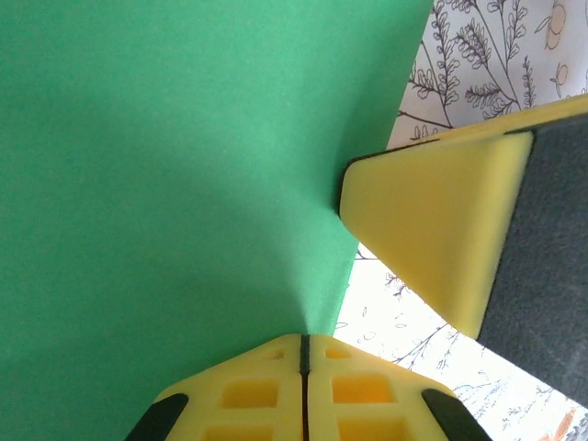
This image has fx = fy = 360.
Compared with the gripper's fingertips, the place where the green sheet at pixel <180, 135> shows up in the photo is higher.
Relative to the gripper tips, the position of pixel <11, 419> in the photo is lower.
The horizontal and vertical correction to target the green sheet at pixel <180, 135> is 0.022 meters to the left and 0.058 meters up.
